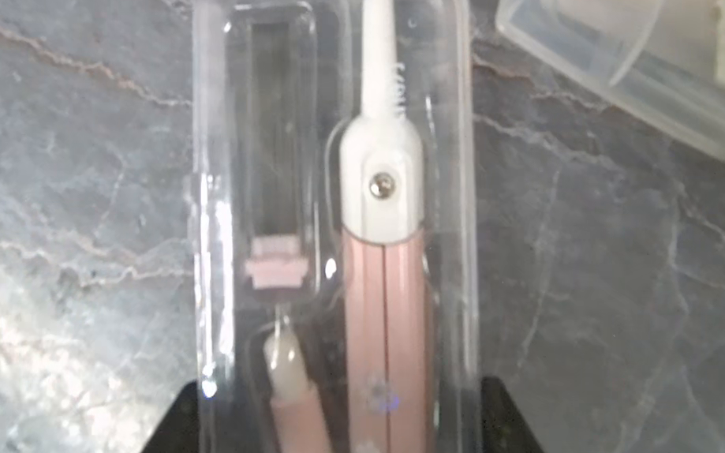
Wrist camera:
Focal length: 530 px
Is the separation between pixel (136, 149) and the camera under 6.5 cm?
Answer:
No
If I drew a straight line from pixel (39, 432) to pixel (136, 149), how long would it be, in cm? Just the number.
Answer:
5.1
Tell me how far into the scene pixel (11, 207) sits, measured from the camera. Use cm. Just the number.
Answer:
9.6
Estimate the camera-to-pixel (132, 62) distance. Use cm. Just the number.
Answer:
9.3
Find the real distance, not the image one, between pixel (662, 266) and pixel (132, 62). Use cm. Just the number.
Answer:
10.4
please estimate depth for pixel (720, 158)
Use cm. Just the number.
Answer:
10.0
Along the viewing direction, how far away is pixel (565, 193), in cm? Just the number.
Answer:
10.1
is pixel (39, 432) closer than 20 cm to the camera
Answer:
Yes
